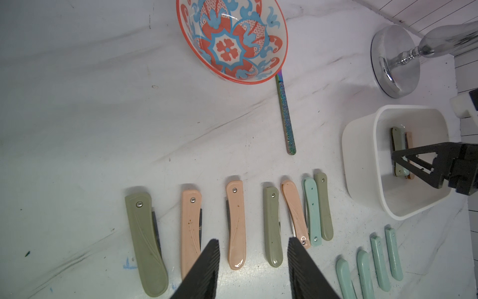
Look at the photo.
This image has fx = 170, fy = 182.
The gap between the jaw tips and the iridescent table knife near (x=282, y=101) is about 20.4 cm.
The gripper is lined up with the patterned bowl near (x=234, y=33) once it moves 1.6 cm left and 11.7 cm up.
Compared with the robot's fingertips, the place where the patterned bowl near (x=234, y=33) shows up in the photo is higher.
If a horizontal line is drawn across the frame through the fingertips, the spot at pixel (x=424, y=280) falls below it.
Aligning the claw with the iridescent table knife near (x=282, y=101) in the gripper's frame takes 5.4 cm right and 3.6 cm up.
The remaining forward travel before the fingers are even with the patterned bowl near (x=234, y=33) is 20.0 cm.
